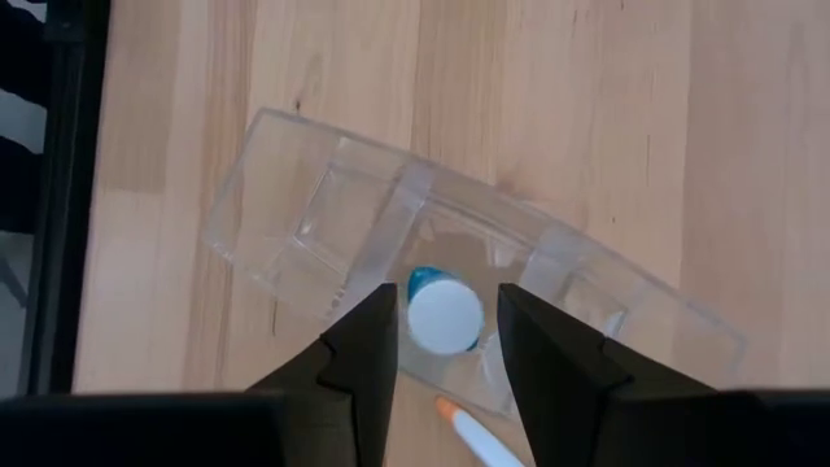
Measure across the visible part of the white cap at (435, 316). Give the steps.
True size ≈ 1.8 cm
Opposite edges: (407, 316), (483, 316)
Size in the image = 483 - 407 = 76 px
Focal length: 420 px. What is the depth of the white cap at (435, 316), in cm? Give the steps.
Depth = focal length * true size / size in the image = 420 * 1.8 / 76 = 9.9 cm
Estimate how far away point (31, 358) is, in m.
0.239
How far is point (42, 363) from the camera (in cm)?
23.9
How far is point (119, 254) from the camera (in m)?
0.241
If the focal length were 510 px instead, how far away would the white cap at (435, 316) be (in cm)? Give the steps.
Depth = focal length * true size / size in the image = 510 * 1.8 / 76 = 12.1 cm
